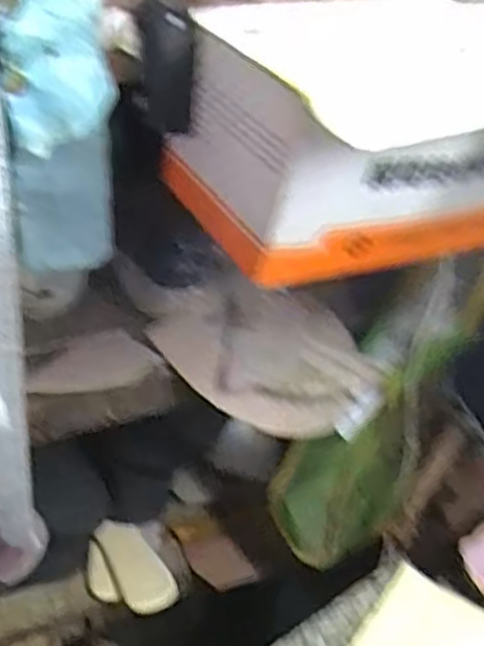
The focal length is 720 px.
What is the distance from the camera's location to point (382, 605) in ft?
1.863

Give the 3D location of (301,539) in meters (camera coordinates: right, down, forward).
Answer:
(0.053, 0.197, 0.654)

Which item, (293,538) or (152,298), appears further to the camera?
(293,538)

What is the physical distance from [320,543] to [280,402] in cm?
16.6

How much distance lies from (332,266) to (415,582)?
0.305m

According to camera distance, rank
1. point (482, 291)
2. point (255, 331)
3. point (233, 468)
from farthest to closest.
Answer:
point (233, 468) → point (255, 331) → point (482, 291)

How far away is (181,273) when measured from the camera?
590mm

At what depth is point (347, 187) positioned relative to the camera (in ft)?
1.255

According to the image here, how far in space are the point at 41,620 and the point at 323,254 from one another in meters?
0.471

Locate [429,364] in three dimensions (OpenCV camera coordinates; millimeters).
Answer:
(145, 32, 565)

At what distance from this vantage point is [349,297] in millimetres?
684

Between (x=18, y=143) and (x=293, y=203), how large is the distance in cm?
16.1

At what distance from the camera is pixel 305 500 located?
63.9 cm

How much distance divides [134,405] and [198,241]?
0.141 m

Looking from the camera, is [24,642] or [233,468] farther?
[233,468]

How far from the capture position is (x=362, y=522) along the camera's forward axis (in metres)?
0.652

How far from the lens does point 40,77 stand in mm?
390

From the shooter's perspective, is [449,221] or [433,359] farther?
[433,359]

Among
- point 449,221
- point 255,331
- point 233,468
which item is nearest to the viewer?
point 449,221

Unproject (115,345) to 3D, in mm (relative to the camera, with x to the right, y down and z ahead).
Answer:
(-103, 19, 585)

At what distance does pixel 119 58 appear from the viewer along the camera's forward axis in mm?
403

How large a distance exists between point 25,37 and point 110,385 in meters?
0.259

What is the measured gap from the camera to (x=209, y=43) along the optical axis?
38.7 centimetres
